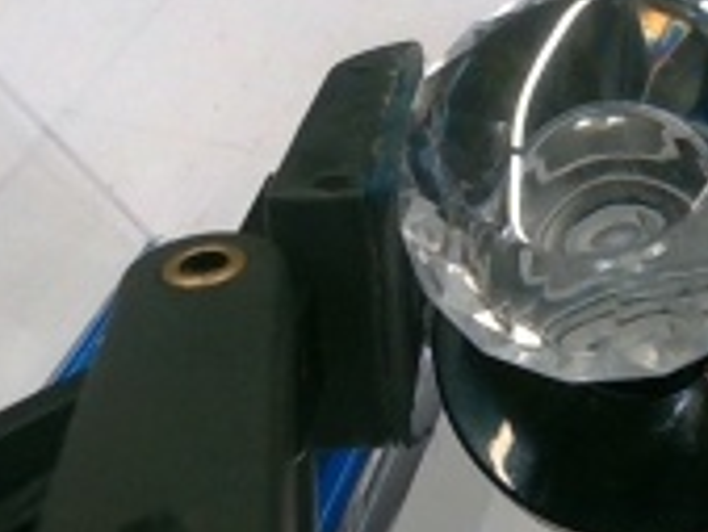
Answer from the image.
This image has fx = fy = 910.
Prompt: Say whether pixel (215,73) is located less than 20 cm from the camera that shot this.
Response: no

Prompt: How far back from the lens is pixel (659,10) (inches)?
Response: 3.2 in

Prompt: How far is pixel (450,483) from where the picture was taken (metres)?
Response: 0.231 m

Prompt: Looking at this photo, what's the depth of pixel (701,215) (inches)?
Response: 3.0 in

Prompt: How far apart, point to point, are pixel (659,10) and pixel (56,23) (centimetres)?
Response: 32.9 cm

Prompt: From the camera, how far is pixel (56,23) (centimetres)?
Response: 37.0 cm

